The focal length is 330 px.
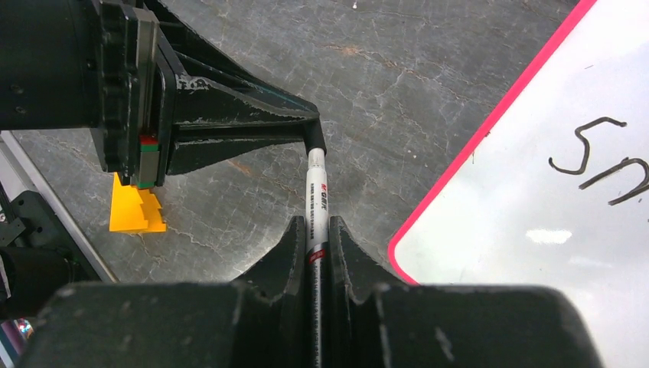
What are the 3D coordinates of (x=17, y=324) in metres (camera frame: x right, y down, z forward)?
(-0.308, 0.140, 0.330)

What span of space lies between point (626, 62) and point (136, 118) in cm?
21.6

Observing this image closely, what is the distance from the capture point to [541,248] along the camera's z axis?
20.4cm

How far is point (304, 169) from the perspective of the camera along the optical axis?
32.9 cm

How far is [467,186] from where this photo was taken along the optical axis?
215mm

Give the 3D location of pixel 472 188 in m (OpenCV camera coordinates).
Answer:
(0.097, 0.002, 0.213)

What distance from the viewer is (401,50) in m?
0.347

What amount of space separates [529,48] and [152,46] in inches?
14.03

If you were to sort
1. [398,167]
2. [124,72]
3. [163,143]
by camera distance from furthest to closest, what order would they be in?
[398,167] > [163,143] > [124,72]

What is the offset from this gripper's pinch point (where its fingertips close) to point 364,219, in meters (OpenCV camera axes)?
(0.040, 0.015, 0.161)

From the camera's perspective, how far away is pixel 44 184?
359mm

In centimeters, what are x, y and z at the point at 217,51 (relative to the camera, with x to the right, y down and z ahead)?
(-5.6, -7.1, 17.4)

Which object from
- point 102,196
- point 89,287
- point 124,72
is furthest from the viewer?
point 102,196

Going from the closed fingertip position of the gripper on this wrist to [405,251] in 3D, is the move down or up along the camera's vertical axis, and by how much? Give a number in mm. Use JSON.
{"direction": "down", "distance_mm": 35}

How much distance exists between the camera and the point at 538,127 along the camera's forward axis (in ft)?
0.590

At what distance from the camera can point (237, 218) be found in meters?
0.325

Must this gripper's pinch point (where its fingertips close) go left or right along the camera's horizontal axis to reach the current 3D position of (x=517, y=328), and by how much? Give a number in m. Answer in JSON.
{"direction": "right", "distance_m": 0.019}

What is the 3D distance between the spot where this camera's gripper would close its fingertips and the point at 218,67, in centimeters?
10.0

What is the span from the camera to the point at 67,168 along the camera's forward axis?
14.24 inches

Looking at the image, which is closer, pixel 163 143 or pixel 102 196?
pixel 163 143

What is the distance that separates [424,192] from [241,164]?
0.600ft

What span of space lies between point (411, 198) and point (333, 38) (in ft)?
0.633

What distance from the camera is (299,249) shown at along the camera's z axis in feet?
0.323

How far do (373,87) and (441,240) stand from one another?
0.577 ft

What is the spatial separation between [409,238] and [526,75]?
136mm

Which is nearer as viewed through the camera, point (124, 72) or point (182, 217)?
point (124, 72)
